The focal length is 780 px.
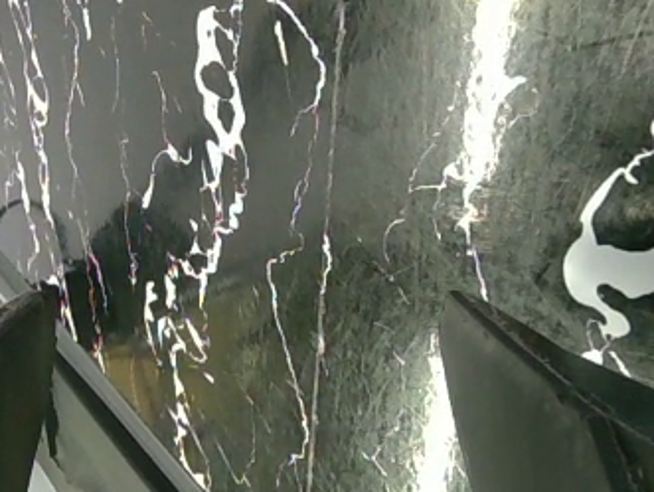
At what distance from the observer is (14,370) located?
12.0 cm

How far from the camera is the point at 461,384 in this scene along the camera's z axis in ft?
0.463

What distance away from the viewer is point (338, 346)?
0.715 ft

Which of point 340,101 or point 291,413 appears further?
point 291,413

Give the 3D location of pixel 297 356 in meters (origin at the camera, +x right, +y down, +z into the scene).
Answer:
(-0.009, 0.033, 0.237)

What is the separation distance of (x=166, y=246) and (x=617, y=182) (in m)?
0.183

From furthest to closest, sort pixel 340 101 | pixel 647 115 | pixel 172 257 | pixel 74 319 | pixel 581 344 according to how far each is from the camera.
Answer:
pixel 74 319, pixel 172 257, pixel 340 101, pixel 581 344, pixel 647 115

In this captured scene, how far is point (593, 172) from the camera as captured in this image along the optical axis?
0.141m

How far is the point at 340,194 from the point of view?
0.197 meters

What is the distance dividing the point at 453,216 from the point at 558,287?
2.7 centimetres

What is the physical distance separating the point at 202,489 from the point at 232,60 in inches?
7.57

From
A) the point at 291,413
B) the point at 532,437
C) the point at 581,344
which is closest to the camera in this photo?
the point at 532,437

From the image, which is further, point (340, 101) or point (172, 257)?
point (172, 257)

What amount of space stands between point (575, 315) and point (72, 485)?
41.2 centimetres

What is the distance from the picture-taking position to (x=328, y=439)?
0.236 m

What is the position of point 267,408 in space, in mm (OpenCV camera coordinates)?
(-20, 54, 261)

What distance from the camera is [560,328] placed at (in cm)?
15.8

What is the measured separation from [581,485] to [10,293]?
44.7cm

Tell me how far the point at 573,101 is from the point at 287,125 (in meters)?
0.086

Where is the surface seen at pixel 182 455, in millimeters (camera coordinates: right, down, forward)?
(-63, 90, 335)

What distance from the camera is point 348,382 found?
220 millimetres

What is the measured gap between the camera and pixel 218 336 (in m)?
0.274

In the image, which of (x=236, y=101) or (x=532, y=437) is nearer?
(x=532, y=437)
